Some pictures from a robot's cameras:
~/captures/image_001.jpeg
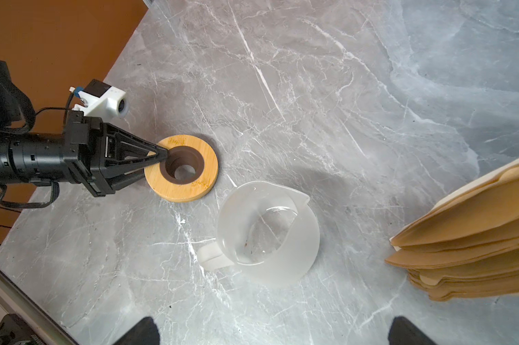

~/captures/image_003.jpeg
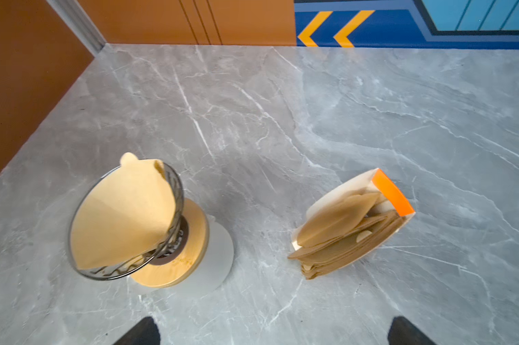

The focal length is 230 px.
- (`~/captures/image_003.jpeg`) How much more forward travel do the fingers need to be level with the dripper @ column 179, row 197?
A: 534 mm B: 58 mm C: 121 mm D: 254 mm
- C
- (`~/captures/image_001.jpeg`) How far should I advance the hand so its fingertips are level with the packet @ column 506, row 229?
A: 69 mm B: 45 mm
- A
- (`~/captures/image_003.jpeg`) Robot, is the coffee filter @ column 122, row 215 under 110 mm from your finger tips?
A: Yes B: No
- B
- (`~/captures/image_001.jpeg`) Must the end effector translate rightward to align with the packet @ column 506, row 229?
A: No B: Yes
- B
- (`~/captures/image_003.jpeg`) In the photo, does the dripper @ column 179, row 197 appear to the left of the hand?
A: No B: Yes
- B
